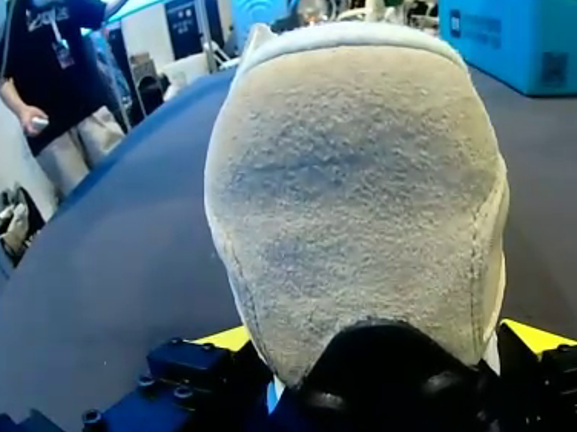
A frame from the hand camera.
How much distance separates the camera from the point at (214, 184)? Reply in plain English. Seen from the camera, the point at (214, 184) lies at a depth of 3.0 inches.
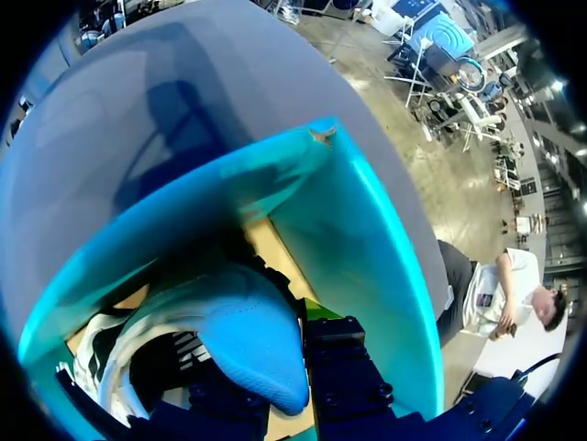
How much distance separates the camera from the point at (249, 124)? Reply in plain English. Seen from the camera, the point at (249, 124) lies at a depth of 7.8 inches.
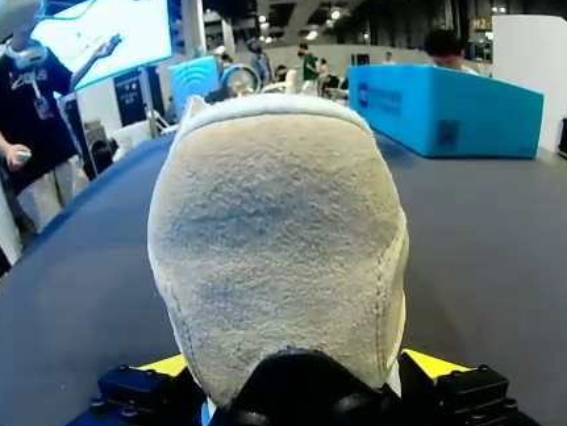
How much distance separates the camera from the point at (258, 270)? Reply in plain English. Seen from the camera, the point at (258, 270) lies at a depth of 2.5 inches.
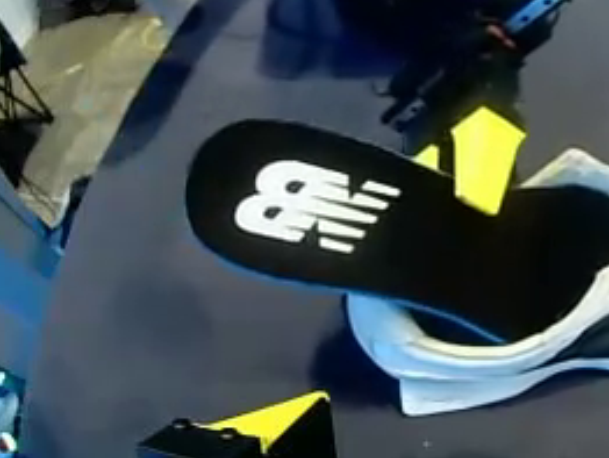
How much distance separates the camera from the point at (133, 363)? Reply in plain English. Seen from the camera, the point at (133, 363) lies at a depth of 14.2 inches.
